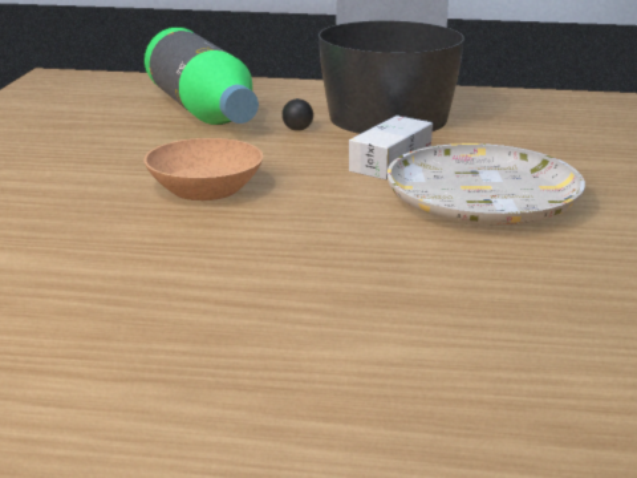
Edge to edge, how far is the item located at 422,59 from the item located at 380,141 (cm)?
Approx. 1.9 centimetres
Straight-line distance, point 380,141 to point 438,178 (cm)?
Approx. 5.3 centimetres
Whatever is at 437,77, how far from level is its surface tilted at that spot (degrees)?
Approx. 83 deg
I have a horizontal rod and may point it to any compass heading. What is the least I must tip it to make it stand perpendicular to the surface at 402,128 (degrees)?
Approx. 90 deg
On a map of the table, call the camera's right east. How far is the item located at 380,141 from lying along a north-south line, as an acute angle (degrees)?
Approx. 33 deg
